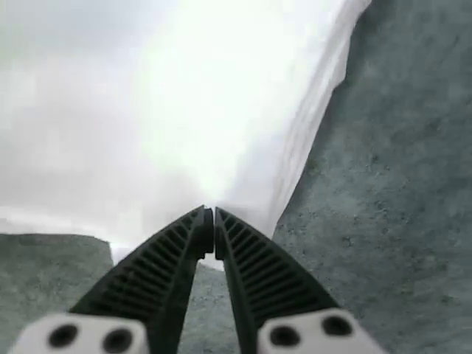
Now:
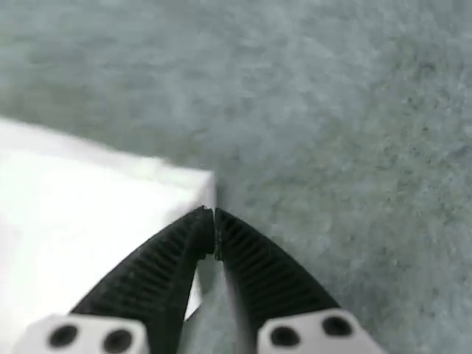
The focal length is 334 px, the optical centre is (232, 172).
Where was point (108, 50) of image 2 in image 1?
out of view
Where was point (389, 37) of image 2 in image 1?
out of view
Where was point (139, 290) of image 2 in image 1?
on the gripper
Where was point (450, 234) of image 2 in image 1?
out of view
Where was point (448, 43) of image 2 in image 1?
out of view
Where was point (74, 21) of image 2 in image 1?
out of view
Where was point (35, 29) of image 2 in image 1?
out of view
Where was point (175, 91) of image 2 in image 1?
out of view
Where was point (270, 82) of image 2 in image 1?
out of view
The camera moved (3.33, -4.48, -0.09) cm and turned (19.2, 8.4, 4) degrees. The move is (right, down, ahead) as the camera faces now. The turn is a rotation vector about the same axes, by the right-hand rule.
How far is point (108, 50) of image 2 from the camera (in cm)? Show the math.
Same point in image 1: out of view, so can't triangulate
Depth by eye ≈ 13.4 cm
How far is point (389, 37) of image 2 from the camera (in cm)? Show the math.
Same point in image 1: out of view, so can't triangulate
Depth by eye ≈ 14.4 cm
